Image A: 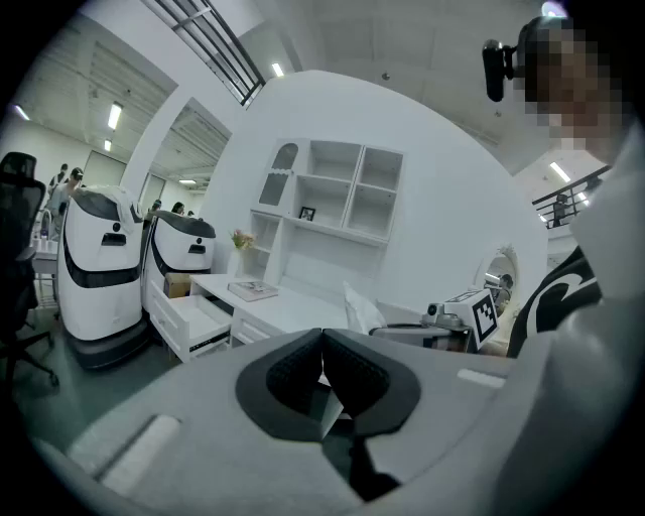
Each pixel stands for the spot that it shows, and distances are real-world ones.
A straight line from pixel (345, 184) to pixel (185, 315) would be 51 inches long.
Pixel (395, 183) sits 43 inches from the camera.
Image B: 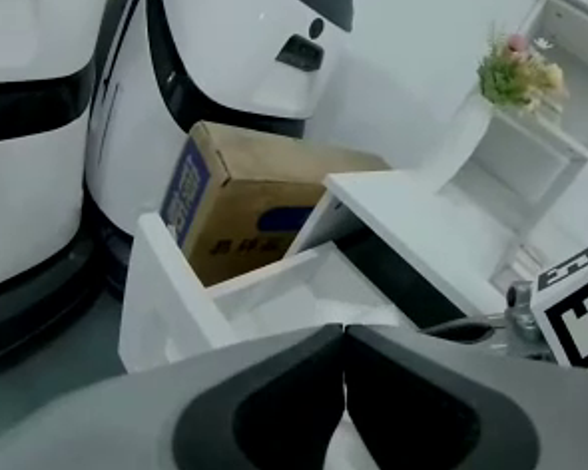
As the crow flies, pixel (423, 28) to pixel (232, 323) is 40 inches.
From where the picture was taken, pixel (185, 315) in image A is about 26 inches away.
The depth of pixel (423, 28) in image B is 31 inches.
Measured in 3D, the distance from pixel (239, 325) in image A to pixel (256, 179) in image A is 57 inches.
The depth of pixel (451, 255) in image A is 37 inches.
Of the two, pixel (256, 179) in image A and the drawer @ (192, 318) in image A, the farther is pixel (256, 179) in image A.
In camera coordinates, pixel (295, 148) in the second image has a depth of 24 inches.
